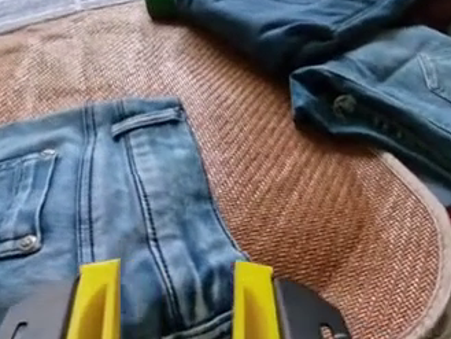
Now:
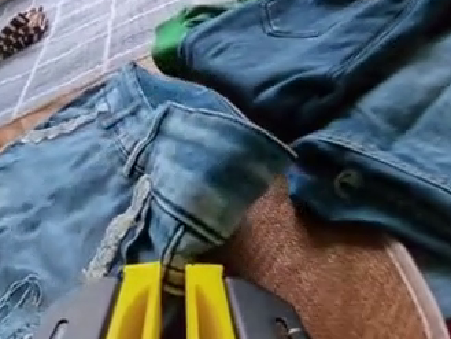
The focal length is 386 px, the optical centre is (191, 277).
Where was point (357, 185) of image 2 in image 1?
[350, 109]
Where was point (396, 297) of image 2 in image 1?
[394, 189]
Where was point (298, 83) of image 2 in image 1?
[302, 27]
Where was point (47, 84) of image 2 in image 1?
[11, 15]
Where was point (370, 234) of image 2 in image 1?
[363, 145]
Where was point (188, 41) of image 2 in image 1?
out of view
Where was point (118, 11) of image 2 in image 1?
out of view
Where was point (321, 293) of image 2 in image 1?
[328, 181]
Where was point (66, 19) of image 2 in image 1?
out of view
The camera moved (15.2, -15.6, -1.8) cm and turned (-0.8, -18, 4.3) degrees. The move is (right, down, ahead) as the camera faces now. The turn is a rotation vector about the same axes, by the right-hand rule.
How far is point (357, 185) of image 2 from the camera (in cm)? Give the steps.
Same point in image 1: (350, 109)
Lens distortion: too large to triangulate
Depth by eye ~ 40.1 cm
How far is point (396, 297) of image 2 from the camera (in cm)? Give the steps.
Same point in image 1: (394, 189)
Lens distortion: too large to triangulate
Depth by eye ~ 34.6 cm
